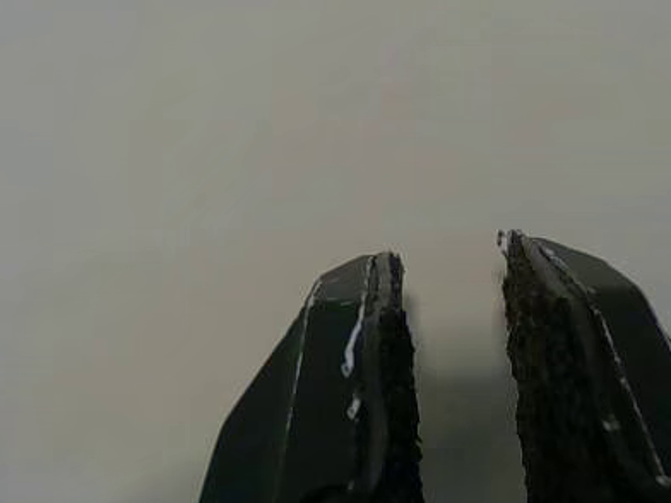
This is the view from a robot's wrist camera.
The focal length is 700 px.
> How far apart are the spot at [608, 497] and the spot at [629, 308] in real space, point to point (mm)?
Around 20 mm.
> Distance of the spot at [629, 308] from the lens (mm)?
Around 73 mm.
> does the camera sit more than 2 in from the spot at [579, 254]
Yes.
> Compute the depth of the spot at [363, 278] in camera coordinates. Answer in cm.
Around 8.9 cm.
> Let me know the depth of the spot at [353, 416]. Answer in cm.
Around 6.7 cm.
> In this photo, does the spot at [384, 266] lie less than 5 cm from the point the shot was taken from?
No.
